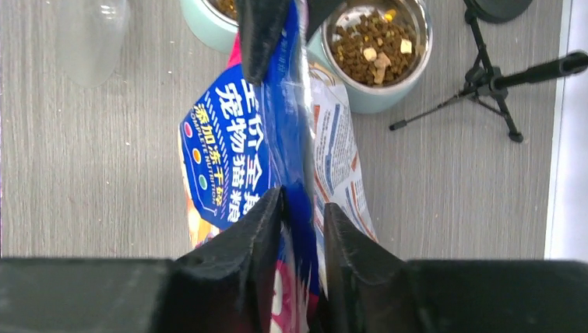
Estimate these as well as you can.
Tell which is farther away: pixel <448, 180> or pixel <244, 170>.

pixel <448, 180>

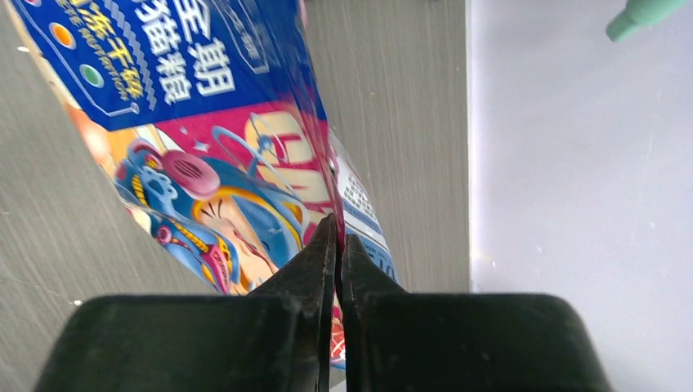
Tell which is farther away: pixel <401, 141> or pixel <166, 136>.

pixel <401, 141>

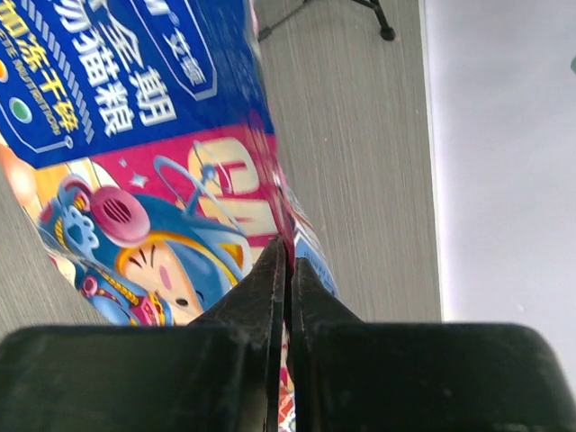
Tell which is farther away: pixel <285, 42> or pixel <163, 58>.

pixel <285, 42>

